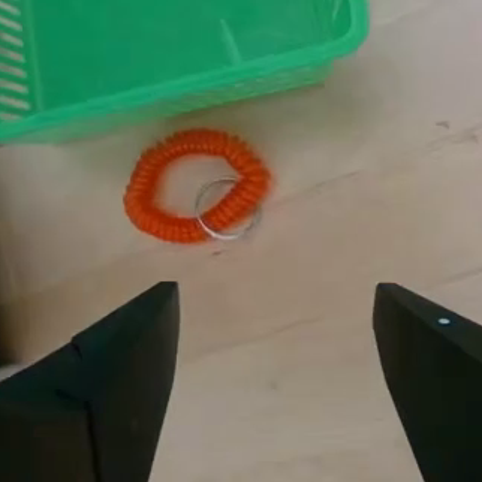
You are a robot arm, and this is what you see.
Query: What is the projected distance from the fingertips to the green basket at (121, 36) along the approach direction? In meters, please. A rough figure will do. Tell me briefly.
Result: Close to 0.12 metres.
Query: The green basket at (121, 36): left or right of the hand? Tell me briefly.
Result: Looks like left.
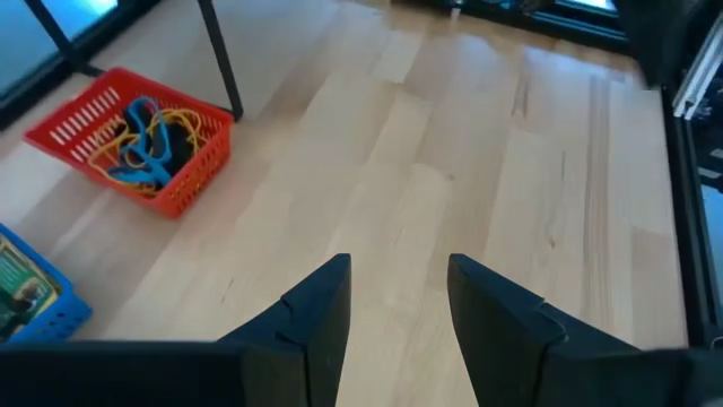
Query: What is the projected distance from the fingertips to the red basket at (170, 185) along the approach direction? In meters, please. A rough figure will do. Tell me briefly.
Result: Close to 0.20 metres.
Query: The red basket at (170, 185): left or right of the hand? Tell me briefly.
Result: Looks like left.
